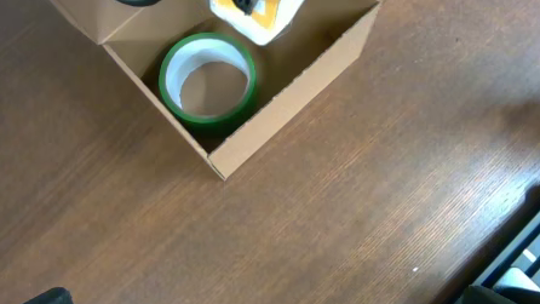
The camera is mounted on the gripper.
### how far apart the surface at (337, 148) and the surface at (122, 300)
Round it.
10 in.

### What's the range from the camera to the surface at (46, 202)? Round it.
16 in.

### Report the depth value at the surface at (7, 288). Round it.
15 in.

